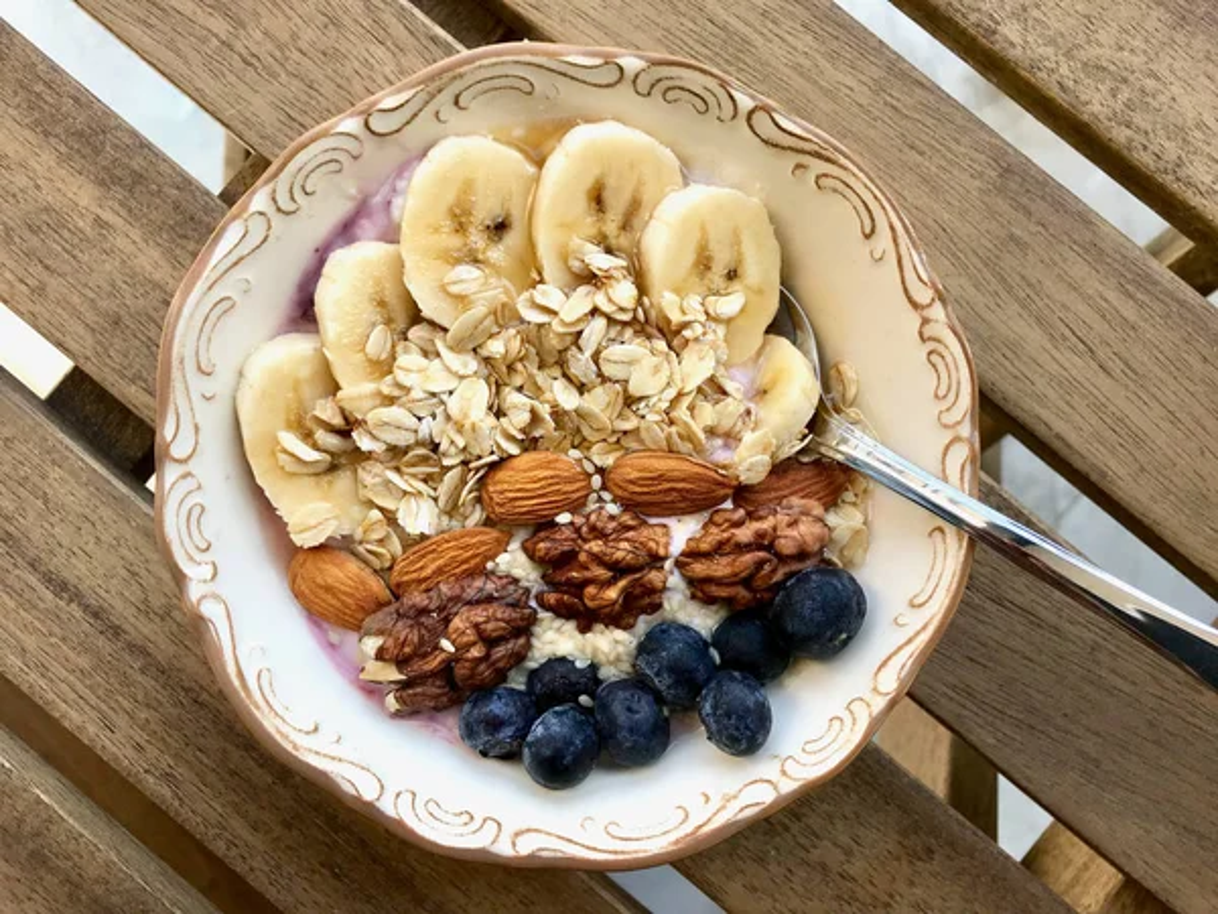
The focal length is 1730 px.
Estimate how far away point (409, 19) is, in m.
0.370
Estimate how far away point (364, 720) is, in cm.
35.2
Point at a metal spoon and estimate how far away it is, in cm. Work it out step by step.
Location: (999, 529)
Edges: (772, 330), (1214, 675)
Span in the image = √((1214 − 772)² + (675 − 330)²) = 561 px
Physical span ≈ 11.0 cm
Distance = focal length × physical span ÷ span in the image = 1730 × 11.0 ÷ 561 = 33.9 cm
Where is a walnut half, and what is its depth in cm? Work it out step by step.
Location: (447, 640)
Edges: (360, 677), (528, 606)
Span in the image = √((528 − 360)² + (677 − 606)²) = 182 px
Physical span ≈ 3.7 cm
Distance = focal length × physical span ÷ span in the image = 1730 × 3.7 ÷ 182 = 35.2 cm
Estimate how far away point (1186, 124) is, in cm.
37.4
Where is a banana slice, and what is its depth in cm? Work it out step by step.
Location: (287, 411)
Edges: (268, 342), (323, 541)
Span in the image = √((323 − 268)² + (541 − 342)²) = 206 px
Physical span ≈ 4.2 cm
Distance = focal length × physical span ÷ span in the image = 1730 × 4.2 ÷ 206 = 35.3 cm
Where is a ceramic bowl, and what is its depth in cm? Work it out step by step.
Location: (845, 313)
Edges: (236, 703), (900, 216)
Span in the image = √((900 − 236)² + (703 − 216)²) = 823 px
Physical span ≈ 16.5 cm
Distance = focal length × physical span ÷ span in the image = 1730 × 16.5 ÷ 823 = 34.7 cm
